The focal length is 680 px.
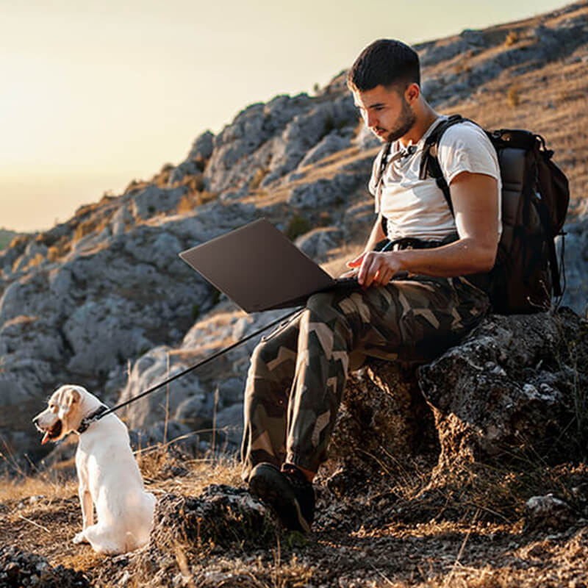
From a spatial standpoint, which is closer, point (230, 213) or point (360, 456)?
point (360, 456)

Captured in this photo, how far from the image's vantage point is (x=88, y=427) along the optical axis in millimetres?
3814

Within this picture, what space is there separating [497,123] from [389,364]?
75.1ft

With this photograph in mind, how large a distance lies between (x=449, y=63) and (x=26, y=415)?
1027 inches

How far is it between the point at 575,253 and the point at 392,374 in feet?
38.9

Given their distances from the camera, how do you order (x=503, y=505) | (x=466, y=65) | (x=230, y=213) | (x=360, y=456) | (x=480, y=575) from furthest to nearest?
(x=466, y=65) → (x=230, y=213) → (x=360, y=456) → (x=503, y=505) → (x=480, y=575)

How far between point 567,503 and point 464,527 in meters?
0.47

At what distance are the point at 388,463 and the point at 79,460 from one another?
1.71 metres

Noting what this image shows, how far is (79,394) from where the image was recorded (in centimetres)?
384

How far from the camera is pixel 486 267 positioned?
3309 millimetres

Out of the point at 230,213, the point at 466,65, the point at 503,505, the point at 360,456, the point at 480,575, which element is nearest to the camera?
the point at 480,575

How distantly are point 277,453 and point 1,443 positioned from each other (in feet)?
51.6

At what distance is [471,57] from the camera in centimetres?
3419

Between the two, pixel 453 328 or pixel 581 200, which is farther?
pixel 581 200

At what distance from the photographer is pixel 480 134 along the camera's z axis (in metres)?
3.35

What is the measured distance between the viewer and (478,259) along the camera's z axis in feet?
10.6

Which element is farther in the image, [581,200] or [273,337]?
[581,200]

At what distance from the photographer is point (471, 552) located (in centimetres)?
269

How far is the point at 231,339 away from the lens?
17859 millimetres

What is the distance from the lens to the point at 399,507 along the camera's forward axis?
11.1 ft

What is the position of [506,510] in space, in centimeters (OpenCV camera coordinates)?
(93, 95, 299)

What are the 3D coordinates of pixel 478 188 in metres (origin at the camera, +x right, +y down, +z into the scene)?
(0.87, -0.50, 3.24)

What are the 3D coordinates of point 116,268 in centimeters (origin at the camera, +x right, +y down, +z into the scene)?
(-626, -89, 2414)
